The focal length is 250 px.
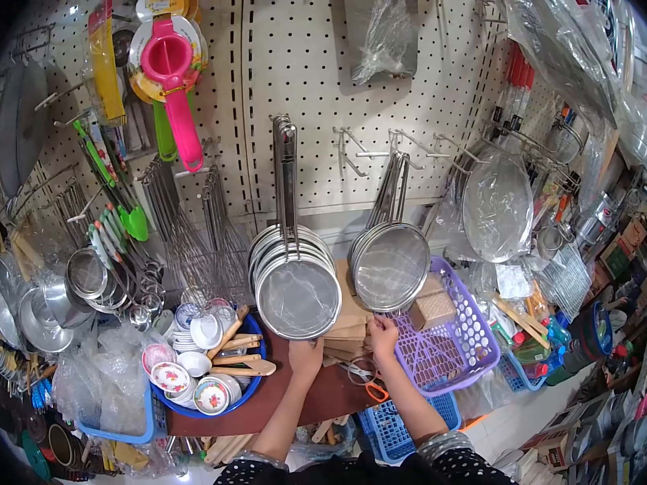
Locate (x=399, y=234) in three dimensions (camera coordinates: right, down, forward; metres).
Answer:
(0.184, -0.020, 0.590)

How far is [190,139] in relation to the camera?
0.24 metres

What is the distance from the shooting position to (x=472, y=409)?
0.81m

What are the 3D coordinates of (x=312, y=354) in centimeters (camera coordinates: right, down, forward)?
(-2.4, 23.4, 48.3)

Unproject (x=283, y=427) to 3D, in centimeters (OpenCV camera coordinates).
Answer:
(-7.8, 34.0, 36.0)

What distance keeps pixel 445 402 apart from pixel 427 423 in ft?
2.41

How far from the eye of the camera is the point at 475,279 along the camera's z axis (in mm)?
775

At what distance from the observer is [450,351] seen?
0.68m

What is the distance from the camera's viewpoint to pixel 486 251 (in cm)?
55.0

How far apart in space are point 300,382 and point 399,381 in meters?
0.20

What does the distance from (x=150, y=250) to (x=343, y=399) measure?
27.28 inches

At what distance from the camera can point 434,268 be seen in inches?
32.04

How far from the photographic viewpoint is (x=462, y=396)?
893 mm

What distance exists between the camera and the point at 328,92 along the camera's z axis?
38.4cm

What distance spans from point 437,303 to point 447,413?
0.62 metres

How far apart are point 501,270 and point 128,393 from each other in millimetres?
1328

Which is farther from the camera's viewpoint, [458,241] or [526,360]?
[526,360]

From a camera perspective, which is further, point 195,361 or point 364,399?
point 364,399

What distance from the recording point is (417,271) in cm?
60.4

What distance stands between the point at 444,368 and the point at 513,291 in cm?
41.8

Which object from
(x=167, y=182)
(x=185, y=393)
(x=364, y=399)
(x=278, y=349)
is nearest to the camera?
(x=167, y=182)

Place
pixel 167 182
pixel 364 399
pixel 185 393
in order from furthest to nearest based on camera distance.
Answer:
pixel 364 399 → pixel 185 393 → pixel 167 182

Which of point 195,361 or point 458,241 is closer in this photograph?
point 195,361
